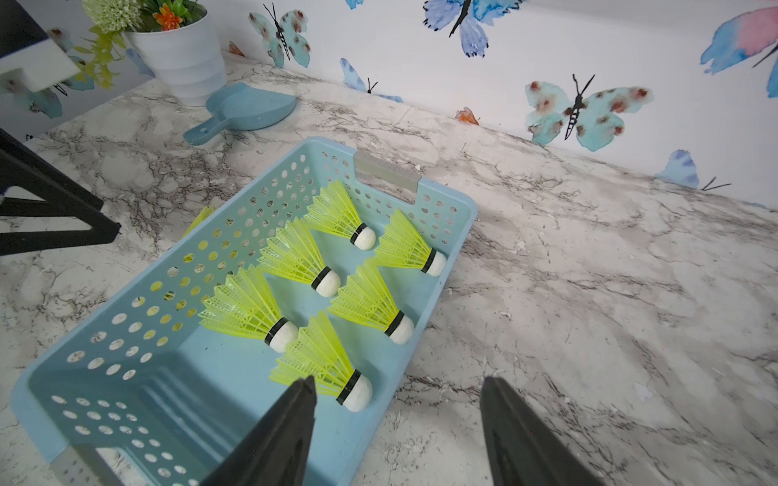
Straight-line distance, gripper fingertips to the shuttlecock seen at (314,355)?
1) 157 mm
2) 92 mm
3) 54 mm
1
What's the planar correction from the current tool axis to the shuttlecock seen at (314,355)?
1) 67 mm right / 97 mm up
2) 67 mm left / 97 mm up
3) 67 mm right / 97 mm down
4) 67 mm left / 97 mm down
4
